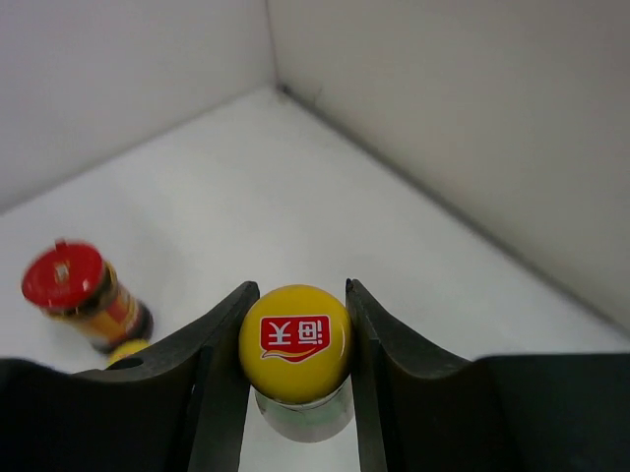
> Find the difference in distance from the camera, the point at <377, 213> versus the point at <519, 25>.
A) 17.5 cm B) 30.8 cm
A
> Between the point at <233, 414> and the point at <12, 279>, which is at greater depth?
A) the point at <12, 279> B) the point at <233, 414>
A
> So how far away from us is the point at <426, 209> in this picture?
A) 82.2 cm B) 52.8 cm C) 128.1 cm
B
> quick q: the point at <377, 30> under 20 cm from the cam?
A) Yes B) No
B
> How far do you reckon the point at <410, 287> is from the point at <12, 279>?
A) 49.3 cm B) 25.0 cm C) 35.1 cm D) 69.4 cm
A
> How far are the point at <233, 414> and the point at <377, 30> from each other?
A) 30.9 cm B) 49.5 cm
B
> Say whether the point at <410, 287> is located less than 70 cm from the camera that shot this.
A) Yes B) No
A
